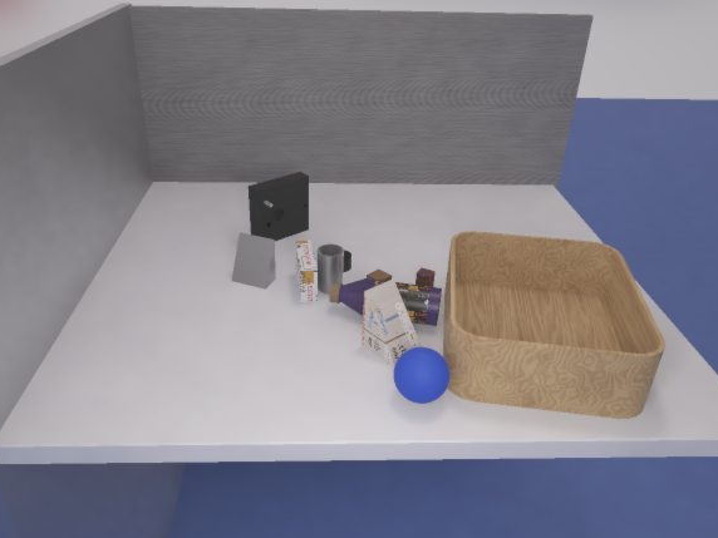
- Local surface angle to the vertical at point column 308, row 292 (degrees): 1 deg
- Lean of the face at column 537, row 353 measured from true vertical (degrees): 1 deg
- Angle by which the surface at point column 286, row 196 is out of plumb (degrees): 0 deg
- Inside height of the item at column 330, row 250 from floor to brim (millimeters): 63 mm
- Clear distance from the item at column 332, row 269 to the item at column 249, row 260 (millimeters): 70 mm
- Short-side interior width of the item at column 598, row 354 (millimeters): 233 mm
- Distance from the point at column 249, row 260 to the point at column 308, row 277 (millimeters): 115 mm
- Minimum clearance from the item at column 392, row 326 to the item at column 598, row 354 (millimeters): 25 mm
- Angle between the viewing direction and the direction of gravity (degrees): 60 deg
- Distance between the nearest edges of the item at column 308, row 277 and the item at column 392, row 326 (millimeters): 122 mm
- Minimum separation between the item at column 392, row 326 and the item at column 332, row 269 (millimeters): 123 mm
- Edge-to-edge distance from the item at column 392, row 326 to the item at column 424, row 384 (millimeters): 33 mm
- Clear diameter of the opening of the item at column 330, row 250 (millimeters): 35 mm
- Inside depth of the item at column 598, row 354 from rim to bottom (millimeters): 86 mm
